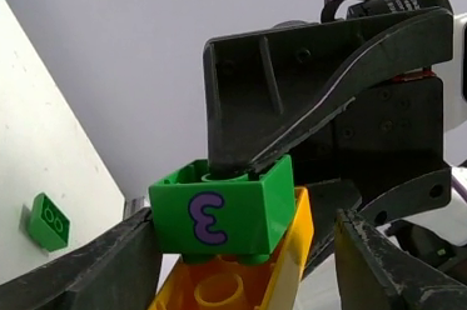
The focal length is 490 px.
<question>Suppose the green lego at x=239, y=215 and the green brick at x=46, y=226 swapped spots. In the image, which side of the green brick at x=46, y=226 would the green lego at x=239, y=215 then be on: left or right?</question>
<answer>Left</answer>
<question>When the green brick at x=46, y=226 is pulled away from the green lego at x=239, y=215, which side of the green brick at x=46, y=226 goes last, left or right?</question>
<answer>Right</answer>
<question>Assuming identical actual sizes, which would cover fewer pixels: the green brick at x=46, y=226 or the green lego at x=239, y=215?</question>
<answer>The green brick</answer>
